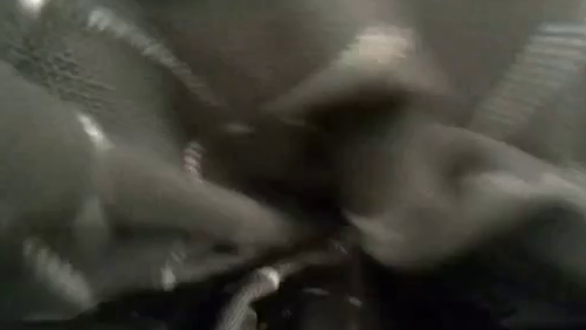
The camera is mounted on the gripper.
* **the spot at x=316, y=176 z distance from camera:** 11.4 cm.
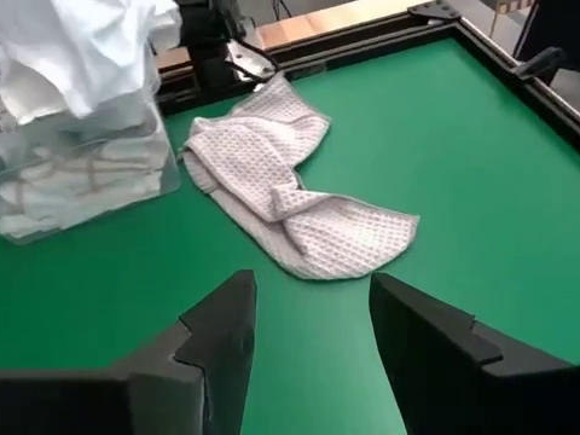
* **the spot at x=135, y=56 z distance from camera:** 33.2 cm.
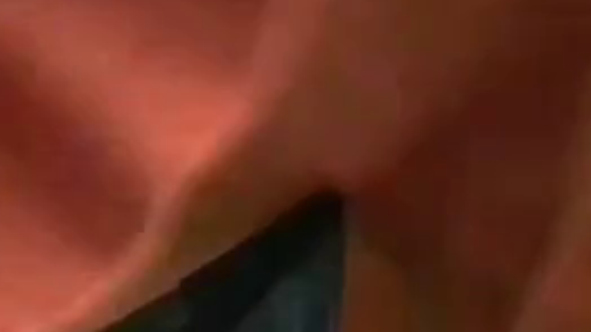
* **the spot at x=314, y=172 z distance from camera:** 10.9 cm.
